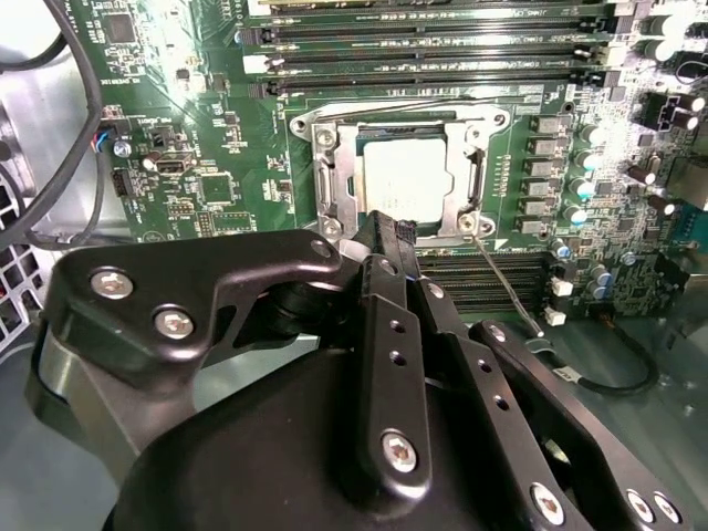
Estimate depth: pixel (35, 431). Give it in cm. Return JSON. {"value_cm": 20.5}
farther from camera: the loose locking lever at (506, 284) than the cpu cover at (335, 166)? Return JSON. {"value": true}
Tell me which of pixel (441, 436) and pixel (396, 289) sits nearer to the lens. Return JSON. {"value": "pixel (441, 436)"}
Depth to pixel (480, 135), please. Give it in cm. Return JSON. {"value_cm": 20.3}
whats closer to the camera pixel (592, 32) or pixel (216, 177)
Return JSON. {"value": "pixel (592, 32)"}
